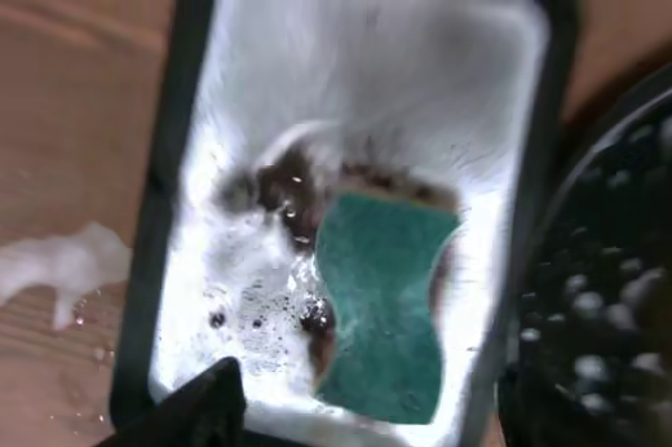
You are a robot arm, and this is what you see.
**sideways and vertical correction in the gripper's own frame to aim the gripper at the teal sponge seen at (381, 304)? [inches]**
right by 0.2, down by 2.3

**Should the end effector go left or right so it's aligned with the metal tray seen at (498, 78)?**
right

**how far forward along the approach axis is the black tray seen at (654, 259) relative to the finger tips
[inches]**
5.5

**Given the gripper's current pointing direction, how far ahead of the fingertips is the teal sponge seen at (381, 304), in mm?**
111

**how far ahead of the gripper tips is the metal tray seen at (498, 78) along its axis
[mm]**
166

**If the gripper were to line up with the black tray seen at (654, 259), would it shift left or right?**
right

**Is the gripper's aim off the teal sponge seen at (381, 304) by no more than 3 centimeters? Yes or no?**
No

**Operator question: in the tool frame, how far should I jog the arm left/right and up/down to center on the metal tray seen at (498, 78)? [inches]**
right by 2.7, up by 1.9

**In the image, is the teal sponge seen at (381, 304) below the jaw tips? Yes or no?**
No

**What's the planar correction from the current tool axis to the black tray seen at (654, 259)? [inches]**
right by 6.5, down by 1.9

